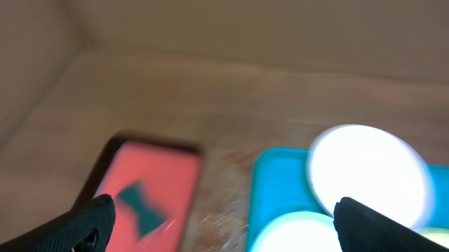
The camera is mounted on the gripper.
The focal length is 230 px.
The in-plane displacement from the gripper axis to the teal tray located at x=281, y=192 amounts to 3.9 inches to the right and 8.0 inches down.
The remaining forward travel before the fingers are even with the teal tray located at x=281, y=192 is 9.1 inches.
